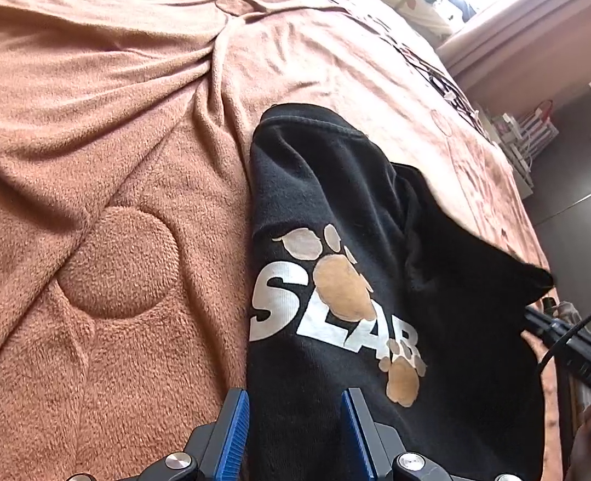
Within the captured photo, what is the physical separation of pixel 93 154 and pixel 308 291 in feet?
0.401

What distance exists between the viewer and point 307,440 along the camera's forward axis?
0.105 meters

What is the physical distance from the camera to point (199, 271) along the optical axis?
0.469 feet

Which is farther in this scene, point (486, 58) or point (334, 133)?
point (486, 58)

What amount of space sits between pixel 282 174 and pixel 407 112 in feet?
1.198

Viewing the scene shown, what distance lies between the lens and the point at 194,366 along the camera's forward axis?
4.86 inches

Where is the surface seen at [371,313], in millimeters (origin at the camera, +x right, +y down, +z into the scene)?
(35, 33, 150)

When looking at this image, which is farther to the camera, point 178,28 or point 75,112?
point 178,28

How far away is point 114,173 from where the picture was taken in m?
0.138

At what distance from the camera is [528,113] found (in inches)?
54.86

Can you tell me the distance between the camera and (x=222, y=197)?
0.575ft

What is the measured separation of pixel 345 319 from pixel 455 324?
7.7 cm

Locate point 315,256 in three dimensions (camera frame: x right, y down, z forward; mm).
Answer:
(9, 7, 149)

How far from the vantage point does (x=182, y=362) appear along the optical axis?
4.79 inches

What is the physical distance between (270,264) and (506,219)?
0.567m

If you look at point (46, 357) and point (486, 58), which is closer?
point (46, 357)

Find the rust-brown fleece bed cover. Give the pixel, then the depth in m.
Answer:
(14, 202), 0.107 m

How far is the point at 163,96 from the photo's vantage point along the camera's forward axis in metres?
0.188
